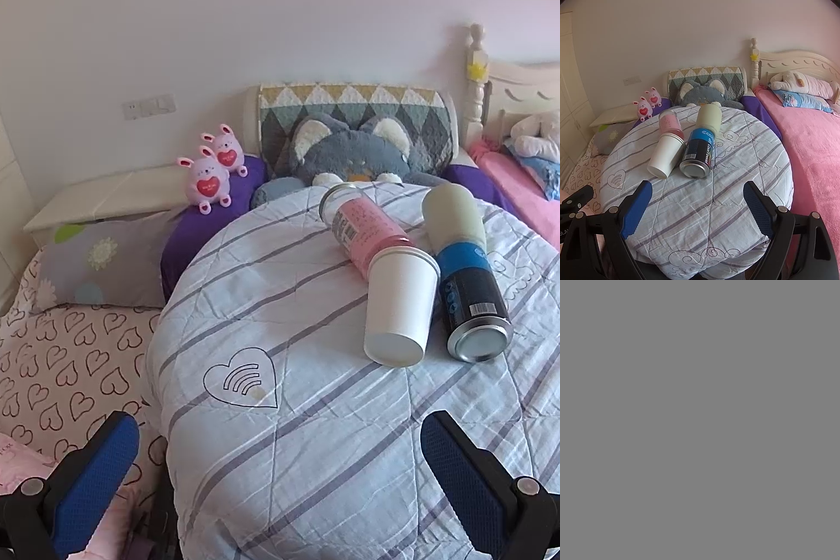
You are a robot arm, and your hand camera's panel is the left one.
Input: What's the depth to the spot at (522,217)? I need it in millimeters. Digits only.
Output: 766
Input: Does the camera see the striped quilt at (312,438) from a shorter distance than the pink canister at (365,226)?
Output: Yep.
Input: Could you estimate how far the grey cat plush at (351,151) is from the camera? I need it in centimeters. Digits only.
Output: 95.1
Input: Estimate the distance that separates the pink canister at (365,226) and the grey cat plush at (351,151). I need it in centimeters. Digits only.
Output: 69.4
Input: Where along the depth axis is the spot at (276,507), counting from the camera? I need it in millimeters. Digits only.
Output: 202
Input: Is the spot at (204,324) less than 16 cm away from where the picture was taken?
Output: Nope.
